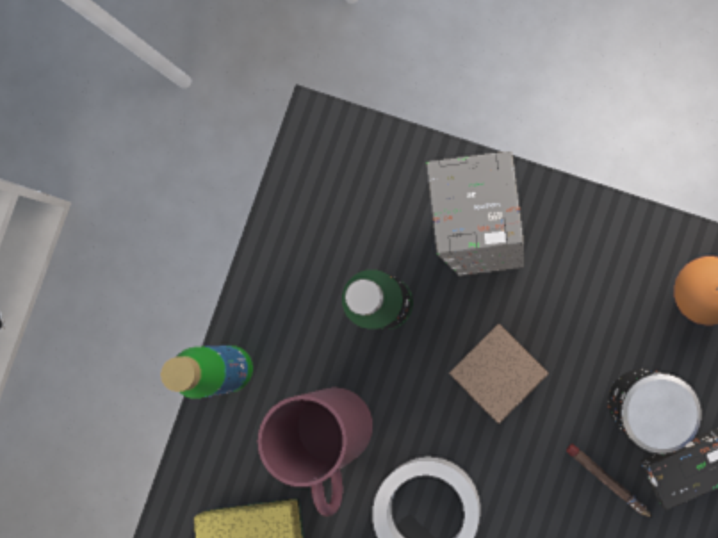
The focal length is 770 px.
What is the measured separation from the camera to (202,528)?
783mm

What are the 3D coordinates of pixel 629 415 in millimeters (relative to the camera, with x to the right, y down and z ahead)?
(226, 123, 615)

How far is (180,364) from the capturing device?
0.704 meters

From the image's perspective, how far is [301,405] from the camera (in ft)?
2.559

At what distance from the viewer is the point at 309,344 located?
2.641ft

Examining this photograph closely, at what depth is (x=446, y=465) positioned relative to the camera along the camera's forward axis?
740 millimetres

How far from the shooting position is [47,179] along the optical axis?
66.80 inches

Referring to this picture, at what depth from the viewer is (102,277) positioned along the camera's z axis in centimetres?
165.3

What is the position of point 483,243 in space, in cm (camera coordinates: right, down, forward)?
(9.5, -1.9, 57.8)

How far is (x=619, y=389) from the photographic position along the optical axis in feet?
2.219
